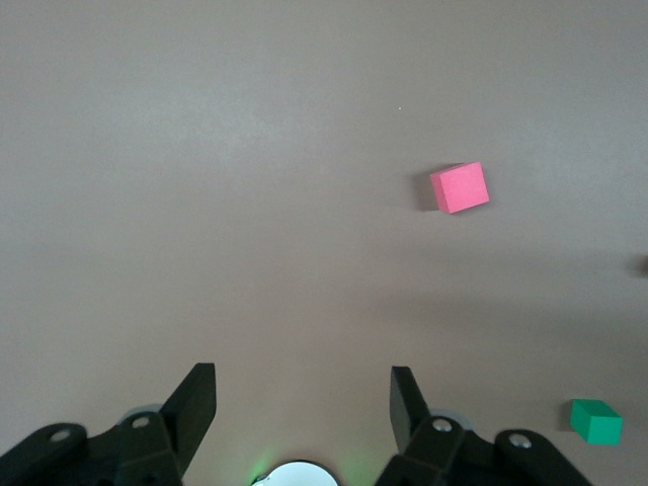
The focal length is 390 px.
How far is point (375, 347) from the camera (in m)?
0.670
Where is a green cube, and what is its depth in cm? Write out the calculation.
Position in the image: (594, 420)
Edges: (594, 444), (598, 400)
Span in the image = sqrt((598 - 594)^2 + (444 - 400)^2) = 44 px
True span ≈ 7.0 cm
Distance from the camera = focal length * true span / span in the image = 390 * 7.0 / 44 = 62.0 cm
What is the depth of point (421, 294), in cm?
65.0
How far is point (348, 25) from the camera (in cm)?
58.3
